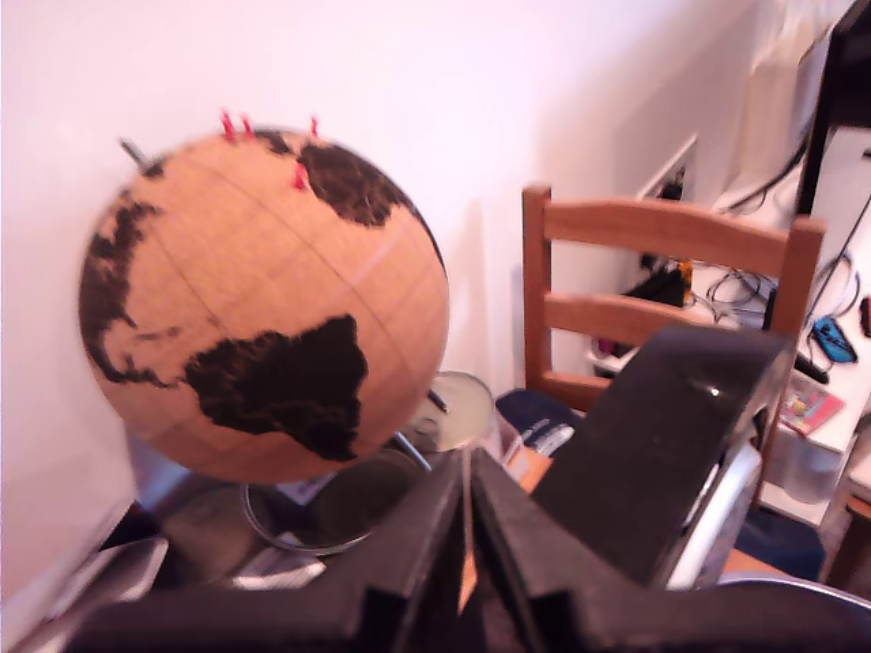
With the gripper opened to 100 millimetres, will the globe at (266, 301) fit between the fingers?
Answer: No.
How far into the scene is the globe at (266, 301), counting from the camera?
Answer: The camera is 316 millimetres from the globe at (266, 301).
